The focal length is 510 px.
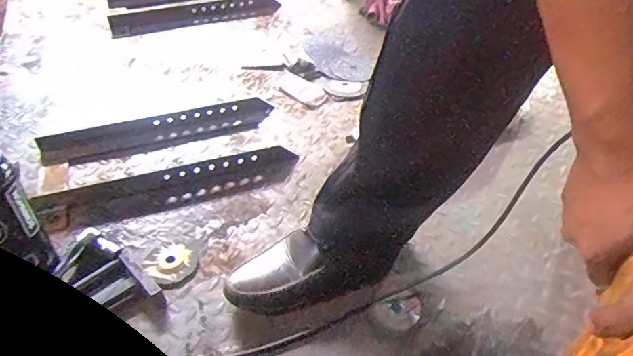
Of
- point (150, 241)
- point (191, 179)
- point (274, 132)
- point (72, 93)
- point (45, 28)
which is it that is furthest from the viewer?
point (45, 28)

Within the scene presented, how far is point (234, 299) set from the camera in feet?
2.319

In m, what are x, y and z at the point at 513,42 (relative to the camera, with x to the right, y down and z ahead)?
(0.201, -0.139, 0.518)

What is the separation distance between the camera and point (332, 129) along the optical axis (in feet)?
3.396

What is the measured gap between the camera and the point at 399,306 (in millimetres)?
726

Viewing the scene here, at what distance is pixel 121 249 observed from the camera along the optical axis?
793 mm

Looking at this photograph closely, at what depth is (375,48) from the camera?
1.284 metres

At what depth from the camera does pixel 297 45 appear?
1.276 meters

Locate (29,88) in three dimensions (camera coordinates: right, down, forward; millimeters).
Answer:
(-643, -201, 1141)

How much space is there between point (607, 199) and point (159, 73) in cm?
103.0

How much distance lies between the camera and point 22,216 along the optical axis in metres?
0.678

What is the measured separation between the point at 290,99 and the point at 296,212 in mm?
333

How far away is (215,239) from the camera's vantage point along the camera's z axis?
2.724 feet

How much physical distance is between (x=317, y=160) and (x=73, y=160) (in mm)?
456

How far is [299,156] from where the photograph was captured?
0.978 metres

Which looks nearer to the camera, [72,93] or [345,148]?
[345,148]

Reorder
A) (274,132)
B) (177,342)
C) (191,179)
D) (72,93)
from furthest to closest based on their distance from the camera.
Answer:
(72,93), (274,132), (191,179), (177,342)

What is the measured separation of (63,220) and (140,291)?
0.674 ft

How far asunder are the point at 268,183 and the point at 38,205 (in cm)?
37.8

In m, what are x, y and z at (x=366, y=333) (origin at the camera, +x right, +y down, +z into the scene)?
(0.070, 0.215, 0.700)

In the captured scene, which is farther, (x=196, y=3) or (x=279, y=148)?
(x=196, y=3)

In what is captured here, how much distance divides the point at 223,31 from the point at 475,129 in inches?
37.64

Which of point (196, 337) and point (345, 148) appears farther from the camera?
point (345, 148)
